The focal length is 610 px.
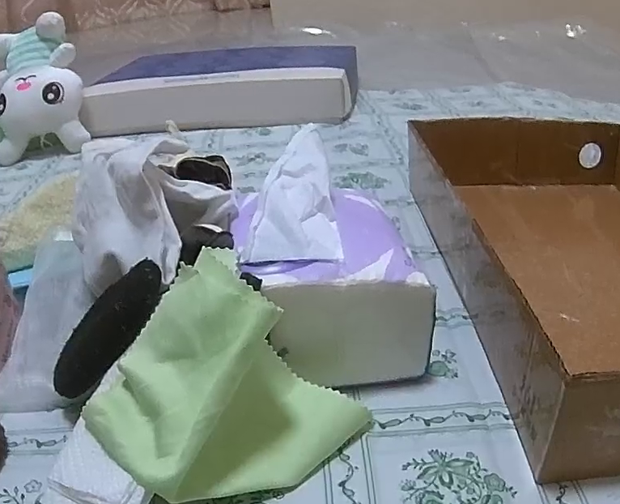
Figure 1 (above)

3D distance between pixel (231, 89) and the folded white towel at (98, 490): 22.4 inches
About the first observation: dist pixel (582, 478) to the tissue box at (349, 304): 5.6 inches
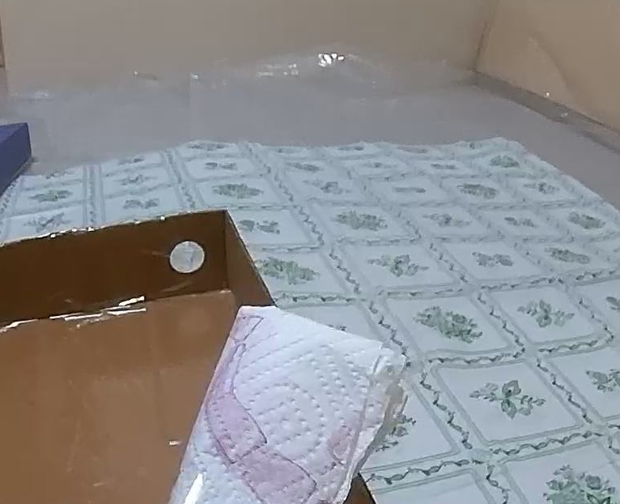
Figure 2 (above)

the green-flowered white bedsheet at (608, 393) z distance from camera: 15.2 inches
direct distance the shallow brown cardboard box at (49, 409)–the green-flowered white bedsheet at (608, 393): 14.6 inches
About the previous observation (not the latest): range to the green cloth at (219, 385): 9.5 inches
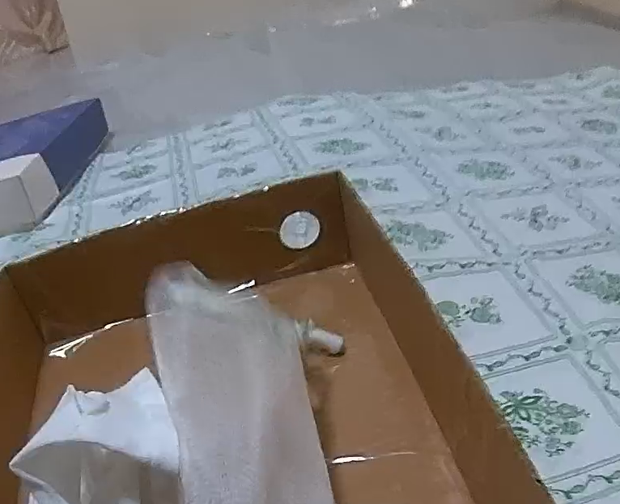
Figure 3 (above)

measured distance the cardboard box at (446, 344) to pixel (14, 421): 8.6 inches
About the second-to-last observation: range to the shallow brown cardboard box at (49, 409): 12.6 inches
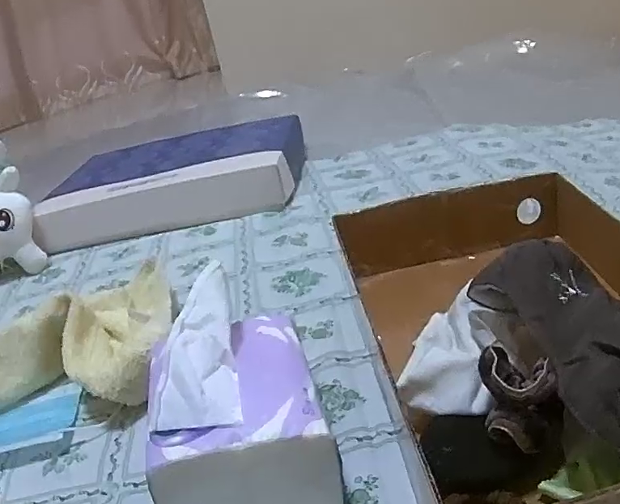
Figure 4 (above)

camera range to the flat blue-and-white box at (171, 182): 28.3 inches
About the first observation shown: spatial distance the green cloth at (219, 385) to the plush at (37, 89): 22.9 inches
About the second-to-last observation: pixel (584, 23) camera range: 44.1 inches
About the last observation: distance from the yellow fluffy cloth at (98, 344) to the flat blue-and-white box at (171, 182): 12.3 inches
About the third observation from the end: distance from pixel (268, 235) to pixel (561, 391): 11.3 inches
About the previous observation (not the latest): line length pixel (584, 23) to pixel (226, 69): 29.6 inches
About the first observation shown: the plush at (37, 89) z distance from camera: 26.5 inches
